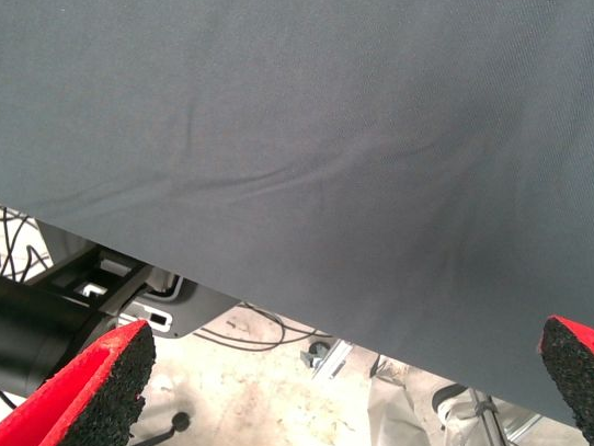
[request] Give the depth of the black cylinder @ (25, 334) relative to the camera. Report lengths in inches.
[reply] Estimated at 19.2 in.
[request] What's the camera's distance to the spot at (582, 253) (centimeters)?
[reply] Maybe 23.0 cm.
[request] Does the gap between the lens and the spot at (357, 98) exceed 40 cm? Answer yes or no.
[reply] no
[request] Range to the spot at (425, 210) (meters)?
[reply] The camera is 0.229 m from the spot at (425, 210).
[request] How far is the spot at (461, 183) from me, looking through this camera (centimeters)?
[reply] It's 22.1 cm away.
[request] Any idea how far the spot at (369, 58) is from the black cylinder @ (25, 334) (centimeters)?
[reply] Just about 49.3 cm.
